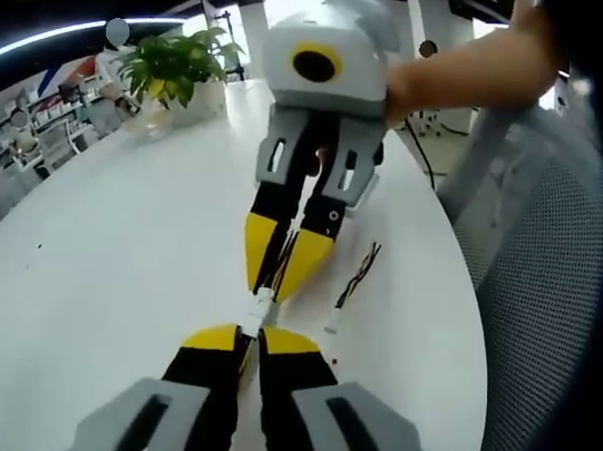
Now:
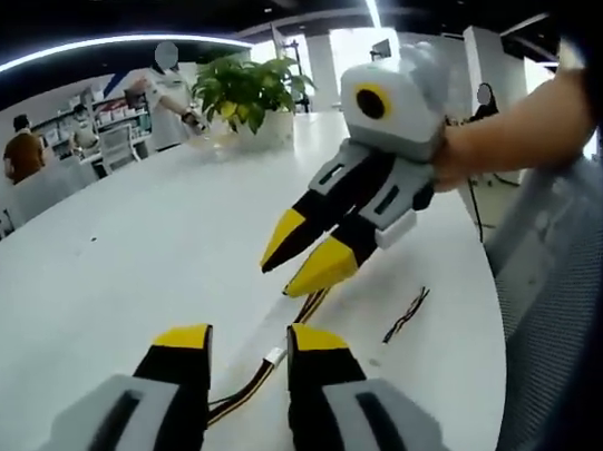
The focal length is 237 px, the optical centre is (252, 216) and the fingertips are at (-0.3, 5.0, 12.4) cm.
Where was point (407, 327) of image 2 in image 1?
[361, 288]
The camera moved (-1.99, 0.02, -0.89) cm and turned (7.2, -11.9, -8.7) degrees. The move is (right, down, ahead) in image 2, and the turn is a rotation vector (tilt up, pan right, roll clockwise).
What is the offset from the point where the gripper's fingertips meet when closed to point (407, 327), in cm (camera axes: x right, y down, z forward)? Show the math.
Match in image 1: (361, 288)
Lens distortion: too large to triangulate
Depth by eye ≈ 14.8 cm
Right of the camera ≈ 12.8 cm
Down from the camera ≈ 9.2 cm
Offset = (right, down, depth) − fingertips = (12.8, 9.2, 14.8) − (-0.3, 5.0, 12.4) = (13.1, 4.2, 2.4) cm
Between the fingers? no
